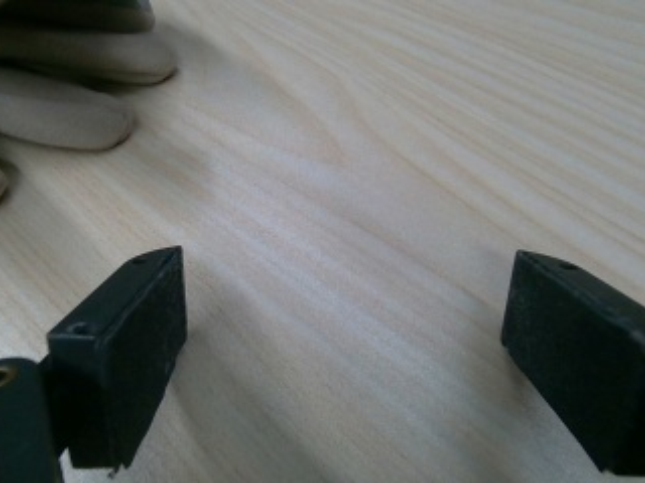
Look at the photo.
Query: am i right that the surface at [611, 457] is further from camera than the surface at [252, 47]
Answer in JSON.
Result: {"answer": false}
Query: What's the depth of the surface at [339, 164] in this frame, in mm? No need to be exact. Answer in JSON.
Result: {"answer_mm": 132}
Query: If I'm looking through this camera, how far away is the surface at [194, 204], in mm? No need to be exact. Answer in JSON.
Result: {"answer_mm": 122}
